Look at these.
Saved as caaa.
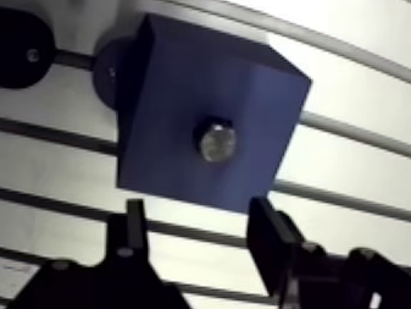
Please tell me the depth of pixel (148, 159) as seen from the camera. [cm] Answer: 21.4 cm
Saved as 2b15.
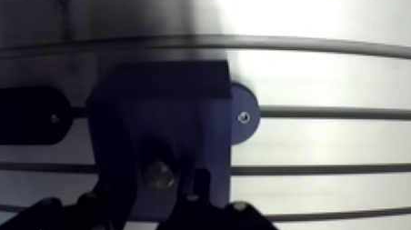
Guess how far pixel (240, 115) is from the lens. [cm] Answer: 23.5 cm
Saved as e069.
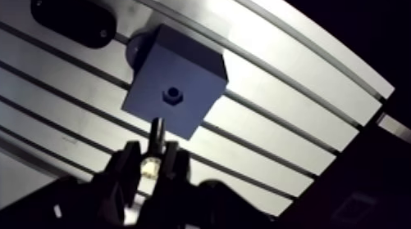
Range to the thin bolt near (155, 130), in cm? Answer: 19.0 cm
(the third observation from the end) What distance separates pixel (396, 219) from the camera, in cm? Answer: 34.8 cm
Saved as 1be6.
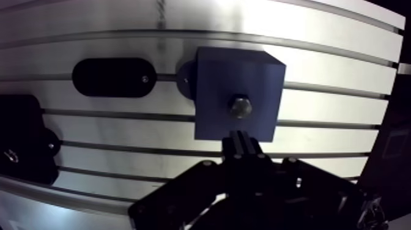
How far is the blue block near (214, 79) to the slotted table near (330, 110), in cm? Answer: 18.4 cm
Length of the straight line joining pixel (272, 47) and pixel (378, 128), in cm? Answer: 22.7 cm
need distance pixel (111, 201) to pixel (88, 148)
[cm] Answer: 10.5 cm
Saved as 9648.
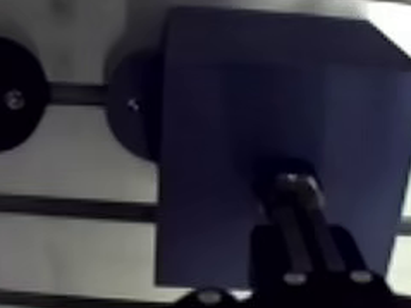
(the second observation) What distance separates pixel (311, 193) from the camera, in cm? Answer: 27.4 cm
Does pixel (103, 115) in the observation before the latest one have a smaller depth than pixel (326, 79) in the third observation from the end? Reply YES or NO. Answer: YES
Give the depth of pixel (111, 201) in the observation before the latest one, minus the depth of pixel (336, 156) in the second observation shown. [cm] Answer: 9.4 cm
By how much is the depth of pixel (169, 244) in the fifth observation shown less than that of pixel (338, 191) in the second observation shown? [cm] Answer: 7.7 cm
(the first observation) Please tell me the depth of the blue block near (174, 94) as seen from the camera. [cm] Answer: 20.3 cm
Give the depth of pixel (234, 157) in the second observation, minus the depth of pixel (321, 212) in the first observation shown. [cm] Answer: -6.9 cm
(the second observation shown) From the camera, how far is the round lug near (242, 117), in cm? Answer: 23.6 cm
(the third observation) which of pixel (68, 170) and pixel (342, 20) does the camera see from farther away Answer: Pixel (342, 20)
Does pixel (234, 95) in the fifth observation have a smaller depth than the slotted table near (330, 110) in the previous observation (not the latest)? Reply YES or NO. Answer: YES
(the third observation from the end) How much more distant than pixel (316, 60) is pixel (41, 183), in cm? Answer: 7.3 cm
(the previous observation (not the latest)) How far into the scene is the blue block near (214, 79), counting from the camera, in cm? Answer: 19.1 cm
